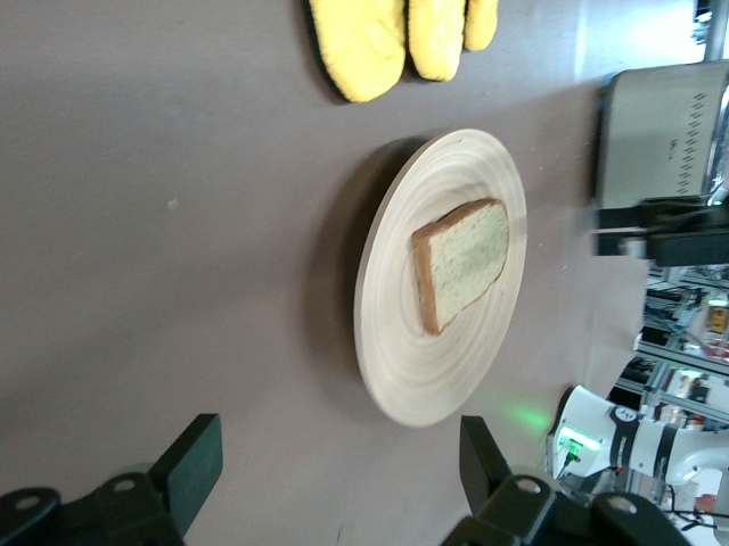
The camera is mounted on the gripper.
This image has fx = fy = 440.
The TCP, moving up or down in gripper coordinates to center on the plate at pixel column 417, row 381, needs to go 7.0 centimetres down.
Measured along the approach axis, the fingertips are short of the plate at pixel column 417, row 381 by 28.4 centimetres.
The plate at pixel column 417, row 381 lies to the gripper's right.
